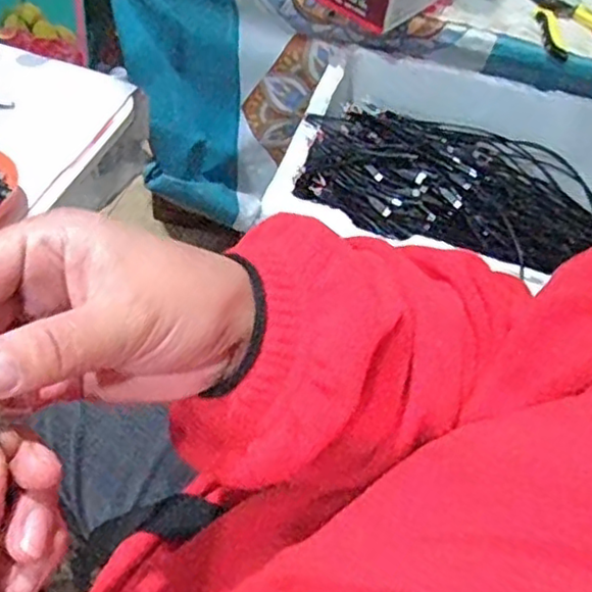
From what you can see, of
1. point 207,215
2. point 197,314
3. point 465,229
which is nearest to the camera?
point 197,314

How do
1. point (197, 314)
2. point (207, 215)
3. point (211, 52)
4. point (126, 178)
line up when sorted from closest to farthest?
1. point (197, 314)
2. point (211, 52)
3. point (207, 215)
4. point (126, 178)

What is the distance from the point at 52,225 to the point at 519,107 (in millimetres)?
743

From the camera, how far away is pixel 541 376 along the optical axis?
30.8 cm

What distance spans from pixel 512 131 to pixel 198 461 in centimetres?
71.5

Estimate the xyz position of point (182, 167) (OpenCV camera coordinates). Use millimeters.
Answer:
(-177, -199, 1036)

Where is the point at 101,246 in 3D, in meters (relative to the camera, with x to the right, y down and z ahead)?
(-0.070, -0.018, 0.239)

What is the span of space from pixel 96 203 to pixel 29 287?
963 mm

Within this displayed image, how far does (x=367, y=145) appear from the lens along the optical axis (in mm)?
737

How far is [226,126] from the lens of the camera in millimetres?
1002

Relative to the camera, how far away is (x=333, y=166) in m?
0.719

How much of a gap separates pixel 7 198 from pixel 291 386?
1.128 ft

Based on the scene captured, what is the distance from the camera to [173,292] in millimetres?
239

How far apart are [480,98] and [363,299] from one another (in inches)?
26.10

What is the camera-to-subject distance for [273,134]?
3.247 ft

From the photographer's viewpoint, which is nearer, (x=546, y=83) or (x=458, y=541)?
(x=458, y=541)

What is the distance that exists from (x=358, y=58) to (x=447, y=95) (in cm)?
12.3

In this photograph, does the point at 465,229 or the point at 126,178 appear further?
the point at 126,178

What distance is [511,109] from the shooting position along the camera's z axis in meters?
0.852

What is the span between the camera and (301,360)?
26.7 centimetres

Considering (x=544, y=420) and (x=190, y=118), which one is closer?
(x=544, y=420)

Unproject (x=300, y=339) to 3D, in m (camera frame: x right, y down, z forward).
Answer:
(0.002, 0.017, 0.267)

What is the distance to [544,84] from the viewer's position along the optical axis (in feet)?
2.667
